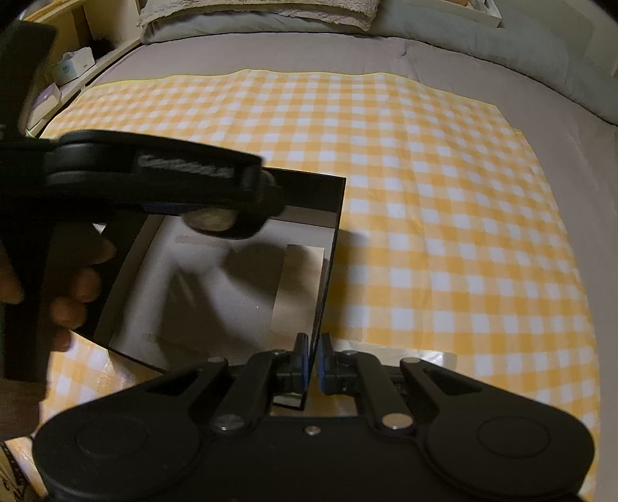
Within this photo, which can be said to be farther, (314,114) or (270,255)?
(314,114)

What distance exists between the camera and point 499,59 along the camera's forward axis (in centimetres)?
55.2

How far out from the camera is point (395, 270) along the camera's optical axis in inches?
10.47

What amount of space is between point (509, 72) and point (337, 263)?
880 mm

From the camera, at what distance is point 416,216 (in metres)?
0.30

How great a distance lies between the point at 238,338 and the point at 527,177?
1.491 ft

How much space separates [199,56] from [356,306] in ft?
2.36

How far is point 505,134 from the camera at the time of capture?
393 millimetres

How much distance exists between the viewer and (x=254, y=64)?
1.634 ft

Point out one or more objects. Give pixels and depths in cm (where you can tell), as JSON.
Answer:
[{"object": "case", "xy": [213, 222]}, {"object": "tan flat block", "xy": [301, 294], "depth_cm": 23.7}, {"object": "box", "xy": [332, 247]}]

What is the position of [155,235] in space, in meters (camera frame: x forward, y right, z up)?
(0.271, -0.168, 0.033)

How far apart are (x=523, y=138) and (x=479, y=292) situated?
0.38 metres

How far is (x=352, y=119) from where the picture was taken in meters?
0.38

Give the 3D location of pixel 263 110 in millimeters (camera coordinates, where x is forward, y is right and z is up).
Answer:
(397, -79, 244)

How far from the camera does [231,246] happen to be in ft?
0.87

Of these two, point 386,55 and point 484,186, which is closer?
point 484,186

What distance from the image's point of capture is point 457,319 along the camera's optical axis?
242 millimetres

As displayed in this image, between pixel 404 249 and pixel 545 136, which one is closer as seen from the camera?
pixel 404 249
